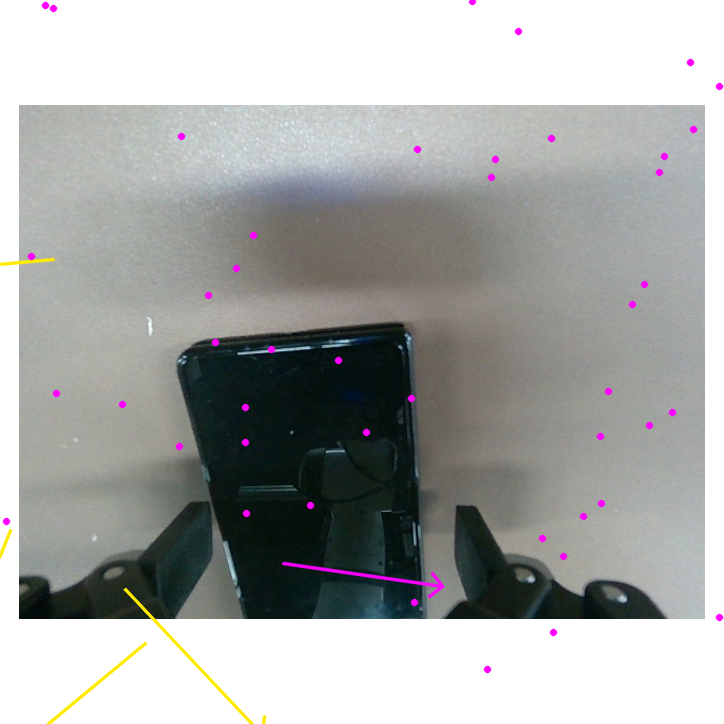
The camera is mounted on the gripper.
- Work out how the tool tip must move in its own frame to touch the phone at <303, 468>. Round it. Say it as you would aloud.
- Left one centimetre; up three centimetres; back three centimetres.
